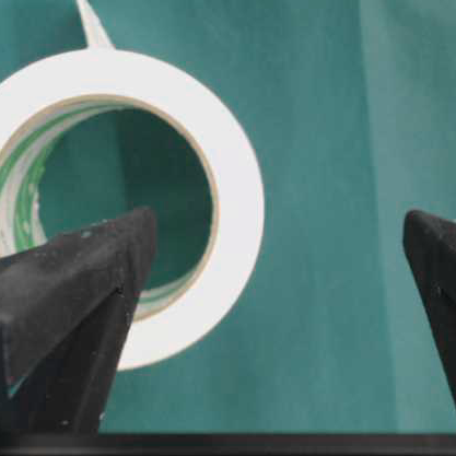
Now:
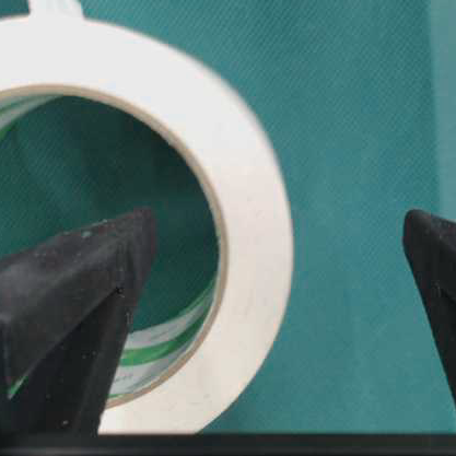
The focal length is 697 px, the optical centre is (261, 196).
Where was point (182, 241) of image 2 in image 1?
[188, 218]
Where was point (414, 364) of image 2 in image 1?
[363, 308]
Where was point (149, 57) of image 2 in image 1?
[167, 78]
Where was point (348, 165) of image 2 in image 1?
[308, 160]
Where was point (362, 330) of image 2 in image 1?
[323, 283]
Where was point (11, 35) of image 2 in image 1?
[76, 65]
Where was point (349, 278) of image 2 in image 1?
[312, 244]
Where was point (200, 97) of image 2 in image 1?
[202, 104]
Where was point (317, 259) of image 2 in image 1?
[288, 230]
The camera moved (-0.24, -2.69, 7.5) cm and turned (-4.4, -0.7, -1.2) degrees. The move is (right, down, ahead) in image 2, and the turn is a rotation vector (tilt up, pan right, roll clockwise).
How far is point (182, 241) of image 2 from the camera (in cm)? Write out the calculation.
Same point in image 1: (188, 218)
Lens distortion: small
Without the rotation = (188, 218) rotated by (4.4, 0.7, 1.2) degrees = (197, 163)
Parallax in y = 163 − 241 = -78 px
Pixels from centre = 163 − 196 = -33 px
Depth = (focal length × move down − pixels from centre × move ahead) / parallax = (697 × (-2.69) − (-33) × 7.5) / (-78) = (-1874.93 − (-247.5)) / (-78) = -1627.43 / (-78) = 20.9 cm
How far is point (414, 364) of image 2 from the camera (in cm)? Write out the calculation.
Same point in image 1: (363, 308)
Lens distortion: small
Without the rotation = (363, 308) rotated by (4.4, 0.7, 1.2) degrees = (369, 256)
Parallax in y = 256 − 364 = -108 px
Pixels from centre = 256 − 196 = 60 px
Depth = (focal length × move down − pixels from centre × move ahead) / parallax = (697 × (-2.69) − 60 × 7.5) / (-108) = (-1874.93 − 450) / (-108) = -2324.93 / (-108) = 21.5 cm
